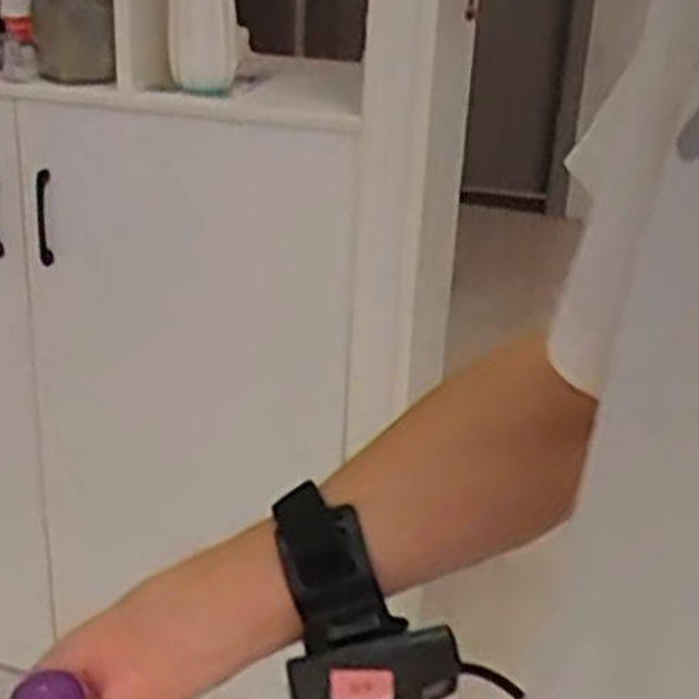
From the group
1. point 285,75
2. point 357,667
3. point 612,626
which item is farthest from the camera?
point 285,75

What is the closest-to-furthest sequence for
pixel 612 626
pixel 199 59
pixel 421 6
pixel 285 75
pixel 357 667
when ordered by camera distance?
pixel 612 626
pixel 357 667
pixel 421 6
pixel 199 59
pixel 285 75

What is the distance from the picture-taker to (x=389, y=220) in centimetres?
121.9

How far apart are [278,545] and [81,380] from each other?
1127 millimetres

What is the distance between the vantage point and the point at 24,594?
200.9 cm

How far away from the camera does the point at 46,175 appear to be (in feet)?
4.24

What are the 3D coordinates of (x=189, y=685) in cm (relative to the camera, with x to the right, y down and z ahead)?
(-6.7, 14.1, 45.4)

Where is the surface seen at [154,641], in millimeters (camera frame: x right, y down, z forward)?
(-82, 123, 456)

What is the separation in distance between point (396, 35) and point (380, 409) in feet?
1.47

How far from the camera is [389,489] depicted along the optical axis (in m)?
0.46

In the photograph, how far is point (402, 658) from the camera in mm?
446

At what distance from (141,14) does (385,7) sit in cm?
29.5

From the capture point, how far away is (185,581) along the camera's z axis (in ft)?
1.52

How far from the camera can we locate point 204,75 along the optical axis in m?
1.26

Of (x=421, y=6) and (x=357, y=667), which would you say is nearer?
(x=357, y=667)

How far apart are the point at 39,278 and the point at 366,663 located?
1041 mm

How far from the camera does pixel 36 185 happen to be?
130.1 centimetres

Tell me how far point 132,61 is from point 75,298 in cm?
35.9

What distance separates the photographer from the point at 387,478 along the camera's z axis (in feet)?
1.52

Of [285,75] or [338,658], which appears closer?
[338,658]

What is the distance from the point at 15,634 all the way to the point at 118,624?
164.5 cm

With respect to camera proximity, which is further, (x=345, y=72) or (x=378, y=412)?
(x=345, y=72)

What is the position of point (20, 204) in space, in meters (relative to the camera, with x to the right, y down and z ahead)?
(-0.418, -0.183, 1.338)
